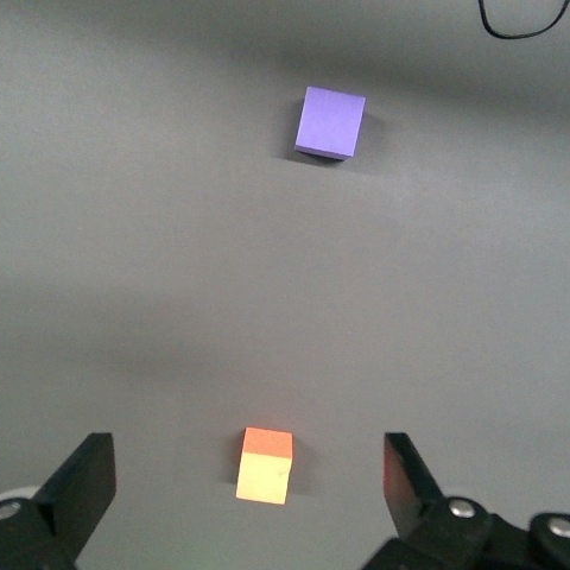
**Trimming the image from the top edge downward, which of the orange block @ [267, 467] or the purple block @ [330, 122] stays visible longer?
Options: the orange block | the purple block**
the orange block

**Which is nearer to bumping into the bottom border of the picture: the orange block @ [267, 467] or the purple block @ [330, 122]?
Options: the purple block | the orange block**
the orange block

